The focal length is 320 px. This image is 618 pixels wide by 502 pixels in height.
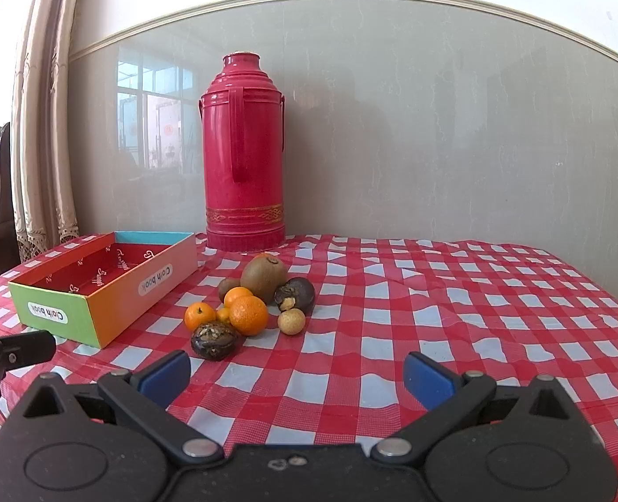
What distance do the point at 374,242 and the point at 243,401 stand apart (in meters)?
0.451

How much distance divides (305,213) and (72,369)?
53.0 cm

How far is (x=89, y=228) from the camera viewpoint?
774 mm

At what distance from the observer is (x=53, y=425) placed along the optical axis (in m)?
0.047

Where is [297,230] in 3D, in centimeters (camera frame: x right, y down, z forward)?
(-2.4, -4.3, 69.0)

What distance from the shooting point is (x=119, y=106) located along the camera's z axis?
66.8cm

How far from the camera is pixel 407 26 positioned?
21.07 inches

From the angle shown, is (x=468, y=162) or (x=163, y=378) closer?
(x=163, y=378)

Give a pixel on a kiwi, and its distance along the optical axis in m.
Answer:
(263, 277), 0.348 m

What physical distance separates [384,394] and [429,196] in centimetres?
49.9

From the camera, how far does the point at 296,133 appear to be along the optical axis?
0.636m

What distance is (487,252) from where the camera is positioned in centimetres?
55.5

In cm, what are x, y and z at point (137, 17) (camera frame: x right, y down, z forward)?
(-43.3, -62.0, 59.9)

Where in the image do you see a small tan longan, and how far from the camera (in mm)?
(291, 321), 299 mm

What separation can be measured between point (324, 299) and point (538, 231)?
55.2 cm

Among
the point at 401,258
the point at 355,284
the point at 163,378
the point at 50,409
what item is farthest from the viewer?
the point at 401,258

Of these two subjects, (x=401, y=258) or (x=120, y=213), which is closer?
(x=401, y=258)

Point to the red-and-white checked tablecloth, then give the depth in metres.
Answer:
(461, 312), 0.342 metres

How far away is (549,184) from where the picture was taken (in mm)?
569

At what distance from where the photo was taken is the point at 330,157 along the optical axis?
25.16 inches
